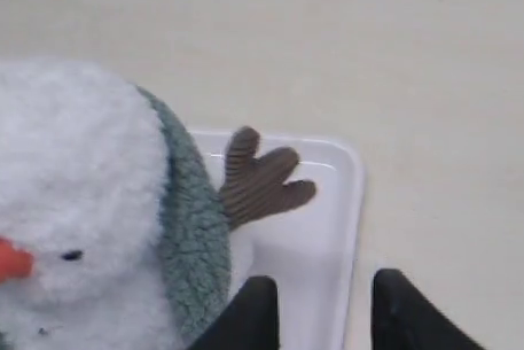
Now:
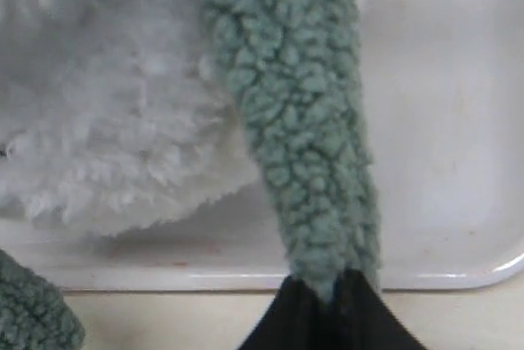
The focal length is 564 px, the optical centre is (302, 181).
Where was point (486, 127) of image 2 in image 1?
[308, 341]
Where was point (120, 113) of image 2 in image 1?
[105, 326]
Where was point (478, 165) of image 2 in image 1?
out of view
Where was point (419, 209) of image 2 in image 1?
out of view
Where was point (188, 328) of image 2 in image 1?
out of view
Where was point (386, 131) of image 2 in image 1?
hidden
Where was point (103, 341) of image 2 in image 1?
out of view
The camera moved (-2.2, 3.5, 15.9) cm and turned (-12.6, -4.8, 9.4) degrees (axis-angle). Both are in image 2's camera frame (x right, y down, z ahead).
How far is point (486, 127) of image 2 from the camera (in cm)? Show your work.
Match in image 1: (308, 341)
Lens distortion: small
With the camera's turn undone = (308, 341) rotated by (12.6, 4.8, -9.4) degrees = (370, 207)
Disparity in x = 370 - 486 = -116 px
Pixels from centre = 370 - 302 = 68 px
Depth = (focal length * move right - pixels from centre * move ahead) / disparity = (564 * (-2.2) - 68 * 15.9) / (-116) = (-1240.8 - 1081.2) / (-116) = -2322 / (-116) = 20.0 cm
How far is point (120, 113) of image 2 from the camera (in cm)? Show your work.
Match in image 1: (105, 326)
Lens distortion: small
With the camera's turn undone = (105, 326) rotated by (12.6, 4.8, -9.4) degrees = (177, 222)
Disparity in y = 222 - 113 = 109 px
Pixels from centre = 222 - 181 = 41 px
Depth = (focal length * move down - pixels from centre * move ahead) / disparity = (564 * 3.5 - 41 * 15.9) / 109 = (1974 - 651.9) / 109 = 1322.1 / 109 = 12.1 cm
